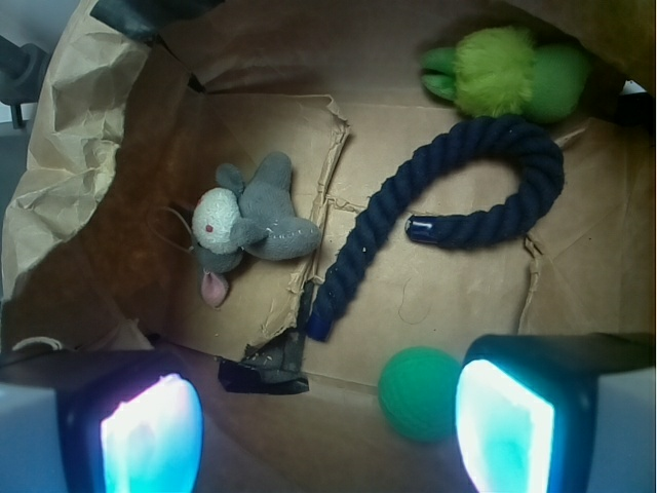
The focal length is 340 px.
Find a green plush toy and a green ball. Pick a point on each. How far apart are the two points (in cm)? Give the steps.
Green plush toy: pixel (509, 72), depth ≈ 14.8 cm
Green ball: pixel (419, 392), depth ≈ 14.3 cm
Gap across the image ≈ 15.0 cm
Depth gap = 14.8 - 14.3 = 0.5 cm
Straight-line distance = sqrt(gap across the image^2 + depth gap^2) = sqrt(15.0^2 + 0.5^2) = 15.0 cm
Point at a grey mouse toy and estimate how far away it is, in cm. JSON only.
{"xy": [246, 222], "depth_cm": 15.2}
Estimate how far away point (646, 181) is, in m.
0.152
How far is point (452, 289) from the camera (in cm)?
17.2
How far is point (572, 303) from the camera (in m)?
0.162
